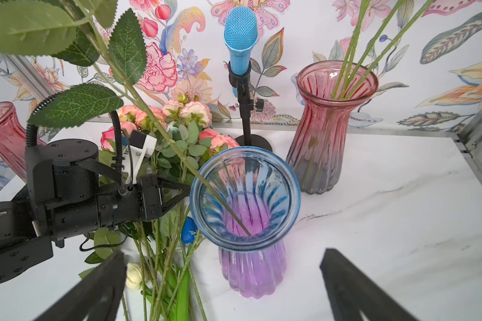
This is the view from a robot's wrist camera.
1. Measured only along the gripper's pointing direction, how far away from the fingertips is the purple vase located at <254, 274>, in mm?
103
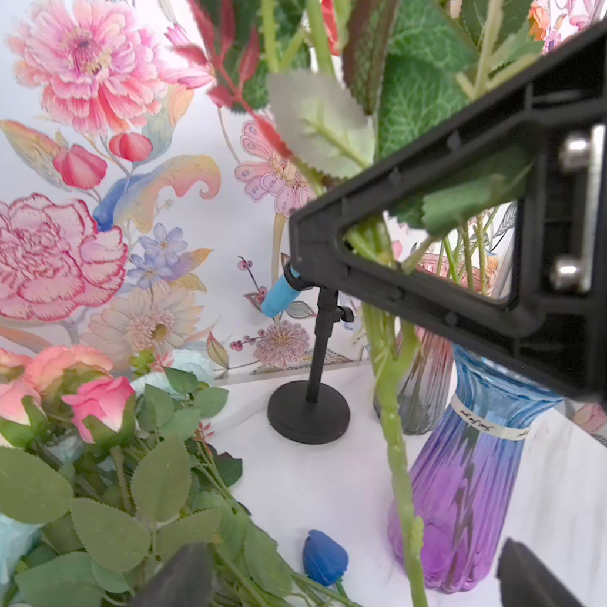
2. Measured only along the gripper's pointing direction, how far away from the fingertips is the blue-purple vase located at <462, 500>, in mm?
175
